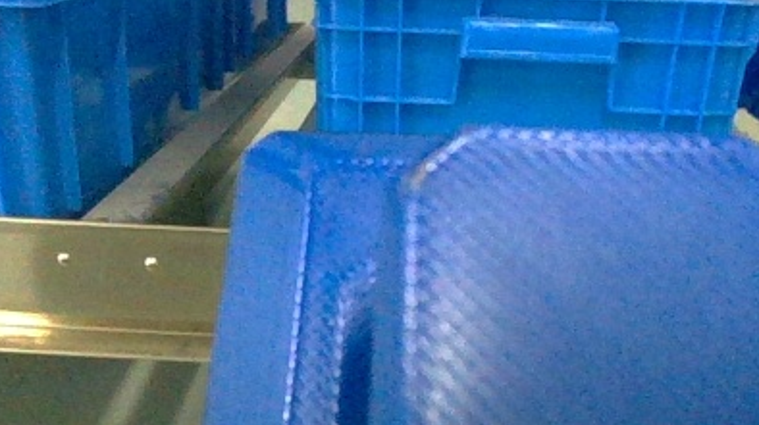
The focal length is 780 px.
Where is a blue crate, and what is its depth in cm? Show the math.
Position in the image: (444, 39)
Endpoints: (318, 38), (755, 41)
Span in pixels = sqrt((755 - 318)^2 + (41 - 38)^2) = 437 px
True span: about 29.7 cm
Distance from the camera = focal length * true span / span in pixels = 780 * 29.7 / 437 = 53.0 cm
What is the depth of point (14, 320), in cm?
51.2
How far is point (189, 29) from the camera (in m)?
0.757
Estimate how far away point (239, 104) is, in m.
0.800
